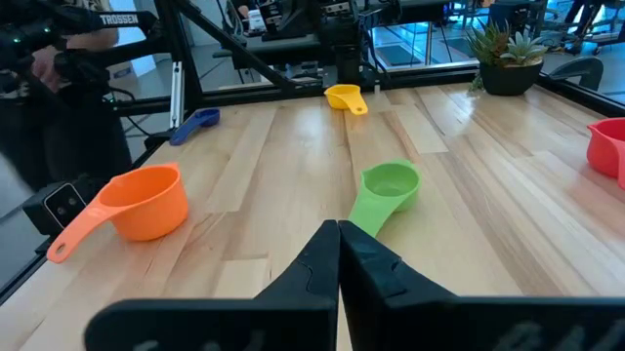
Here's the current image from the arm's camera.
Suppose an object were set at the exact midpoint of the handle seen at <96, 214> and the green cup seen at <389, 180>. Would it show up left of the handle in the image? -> no
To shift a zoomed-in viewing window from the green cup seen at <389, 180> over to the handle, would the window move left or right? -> left
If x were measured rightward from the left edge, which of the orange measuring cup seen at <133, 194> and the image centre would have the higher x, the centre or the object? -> the centre
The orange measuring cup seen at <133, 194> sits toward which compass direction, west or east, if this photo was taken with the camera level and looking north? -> west
